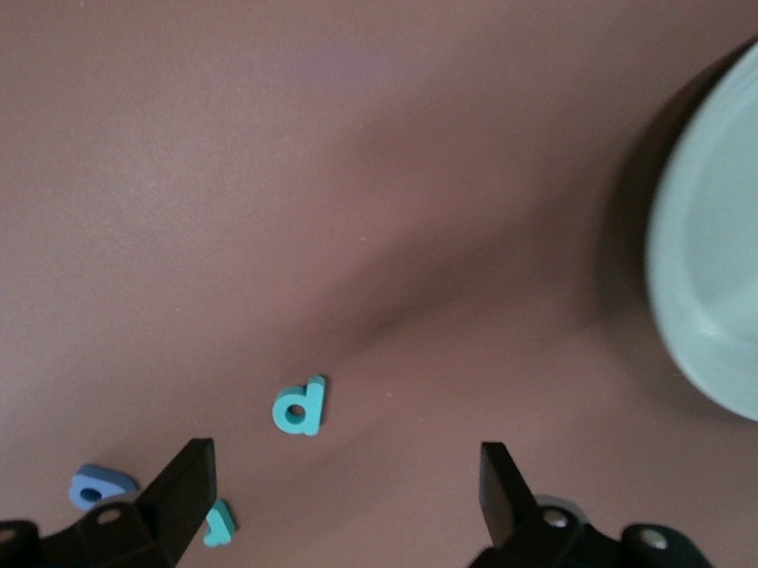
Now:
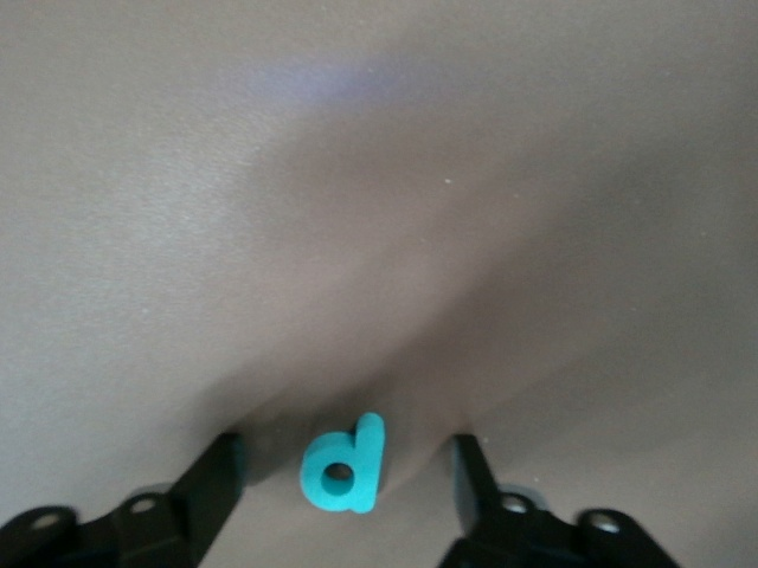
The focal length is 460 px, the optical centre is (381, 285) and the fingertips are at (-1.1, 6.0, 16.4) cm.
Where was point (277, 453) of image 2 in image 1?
[258, 393]
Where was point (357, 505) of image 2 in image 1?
[307, 431]
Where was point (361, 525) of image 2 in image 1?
[310, 443]
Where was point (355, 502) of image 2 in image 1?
[306, 429]
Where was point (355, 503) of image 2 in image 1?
[306, 429]
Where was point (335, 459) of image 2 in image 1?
[294, 402]
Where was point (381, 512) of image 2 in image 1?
[323, 436]
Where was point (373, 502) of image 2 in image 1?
[317, 429]
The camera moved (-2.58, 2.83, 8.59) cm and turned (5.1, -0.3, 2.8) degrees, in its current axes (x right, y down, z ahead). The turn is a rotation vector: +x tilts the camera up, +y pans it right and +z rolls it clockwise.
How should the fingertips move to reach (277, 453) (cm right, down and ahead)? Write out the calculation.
Same point in image 1: (258, 393)
Lens distortion: small, but the point shifts too little to triangulate reliably
Estimated depth ~ 14.9 cm
Right of the camera = (x - centre x) * depth / focal length = (277 - 381) * 14.9 / 460 = -3.4 cm
Down from the camera = (y - centre y) * depth / focal length = (453 - 285) * 14.9 / 460 = 5.4 cm
Offset = (right, down, depth) - fingertips = (-3.4, 5.4, 14.9) - (-1.1, 6.0, 16.4) = (-2.3, -0.6, -1.5) cm
Between the fingers? maybe
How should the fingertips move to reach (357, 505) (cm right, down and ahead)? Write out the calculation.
Same point in image 1: (307, 431)
Lens distortion: small
Without the rotation = (307, 431) rotated by (-5.1, 0.3, -2.8) degrees = (316, 481)
Shift in x = 316 - 357 = -41 px
Pixels from centre = 316 - 381 = -65 px
Depth = (focal length * move right - pixels from centre * move ahead) / shift = (460 * (-2.58) - (-65) * 8.59) / (-41) = (-1186.8 - (-558.35)) / (-41) = -628.45 / (-41) = 15.3 cm
Right of the camera = (x - centre x) * depth / focal length = (357 - 381) * 15.3 / 460 = -0.8 cm
Down from the camera = (y - centre y) * depth / focal length = (505 - 285) * 15.3 / 460 = 7.3 cm
Offset = (right, down, depth) - fingertips = (-0.8, 7.3, 15.3) - (-1.1, 6.0, 16.4) = (0.3, 1.3, -1.1) cm
Between the fingers? maybe
